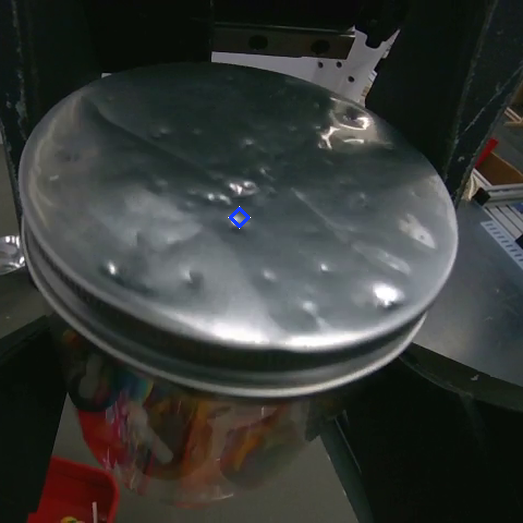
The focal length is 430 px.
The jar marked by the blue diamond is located 0.086m from the end effector's fingertips.
